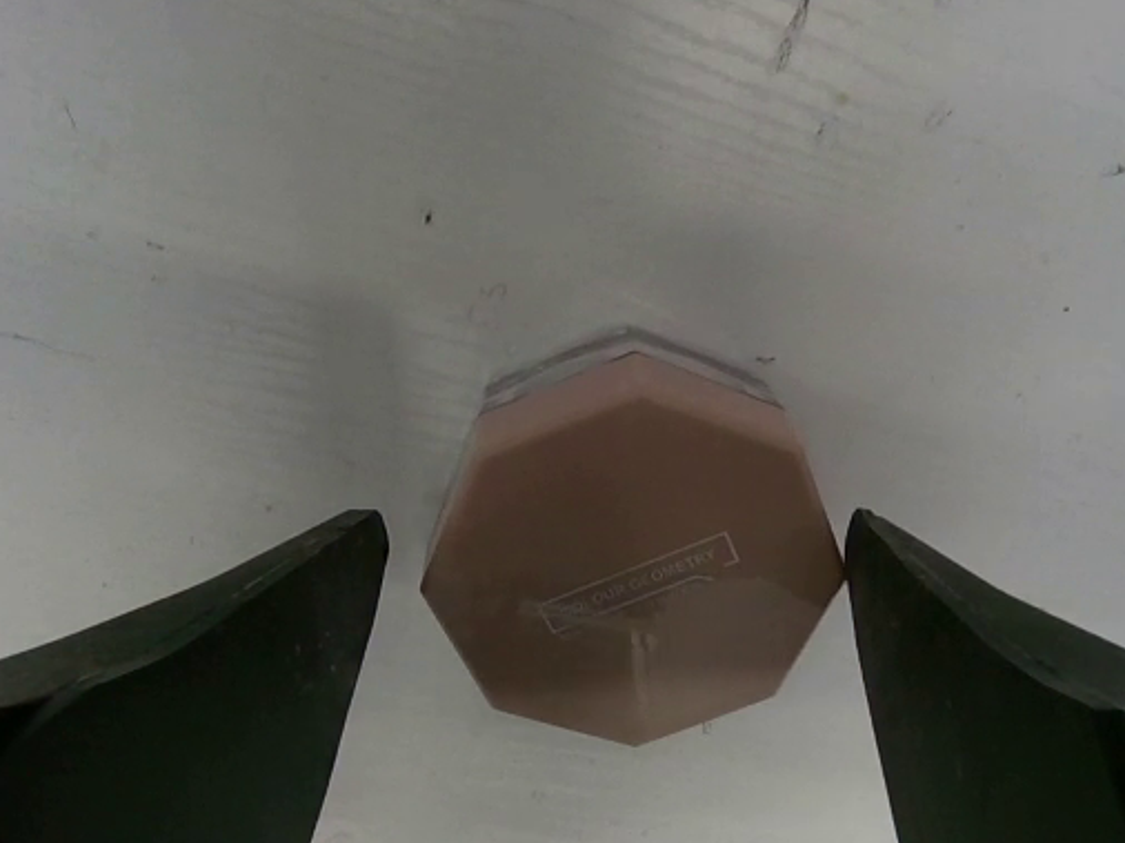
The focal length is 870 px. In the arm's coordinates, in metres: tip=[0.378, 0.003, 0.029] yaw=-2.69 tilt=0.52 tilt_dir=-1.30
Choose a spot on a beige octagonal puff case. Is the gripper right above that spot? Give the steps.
Beige octagonal puff case: pixel (634, 557)
Going straight down, the gripper lands at: (613, 530)
Offset right in the picture ≈ 0.003 m
Offset up in the picture ≈ 0.003 m
Picture right, in the arm's axes = (cos(yaw), sin(yaw)) = (cos(-2.69), sin(-2.69)) = (-0.900, -0.436)
Picture up, in the arm's axes = (-sin(yaw), cos(yaw)) = (0.436, -0.900)
Move = offset right × picture right + offset up × picture up = 0.003 × (-0.900, -0.436) + 0.003 × (0.436, -0.900) = (-0.001, -0.004) m
Target = tip + move = (0.378, 0.003) + (-0.001, -0.004) = (0.377, -0.001) m
Distance to move = √((-0.001)² + (-0.004)²) = 0.004 m
Lined up (within 0.02 m)? 0.004 < 0.02, so yes
